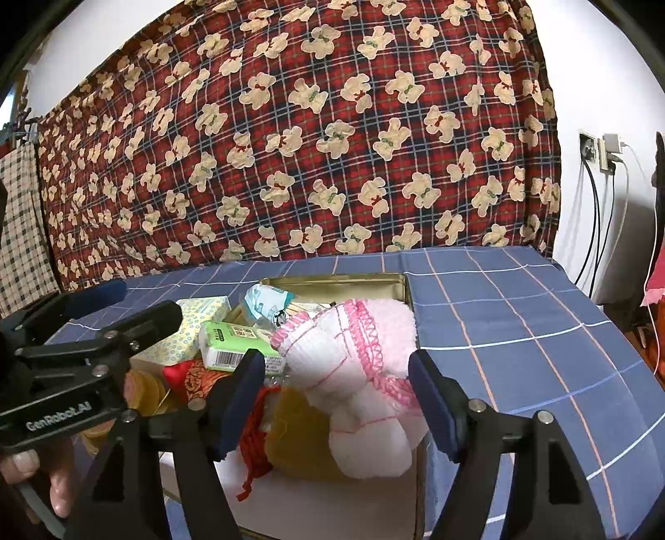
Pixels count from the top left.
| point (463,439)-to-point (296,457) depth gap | 7 cm |
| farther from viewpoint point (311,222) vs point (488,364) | point (311,222) |
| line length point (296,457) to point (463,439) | 11 cm |
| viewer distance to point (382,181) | 46 cm |
